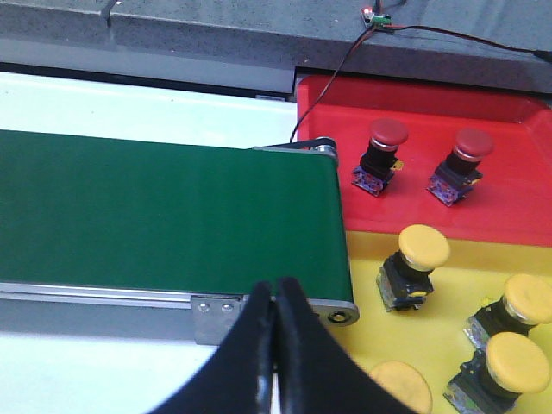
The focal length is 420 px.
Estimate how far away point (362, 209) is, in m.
0.436
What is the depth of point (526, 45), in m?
0.520
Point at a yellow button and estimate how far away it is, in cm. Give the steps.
Pixel: (423, 245)
Edge pixels: (406, 228), (442, 264)
Size in the image = √((442 - 406)² + (264 - 228)²) = 51 px
Actual size ≈ 3.7 cm
Distance from the camera = focal length × actual size / size in the image = 420 × 3.7 / 51 = 30.5 cm
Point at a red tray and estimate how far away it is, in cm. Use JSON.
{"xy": [506, 209], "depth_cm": 45.4}
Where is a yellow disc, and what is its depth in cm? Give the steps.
Pixel: (518, 366)
Edge pixels: (518, 334), (518, 392)
Size in the image = 392 - 334 = 58 px
Actual size ≈ 3.6 cm
Distance from the camera = focal length × actual size / size in the image = 420 × 3.6 / 58 = 26.1 cm
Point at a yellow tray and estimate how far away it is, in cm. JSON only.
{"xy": [426, 338], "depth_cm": 34.7}
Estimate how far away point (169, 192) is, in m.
0.341
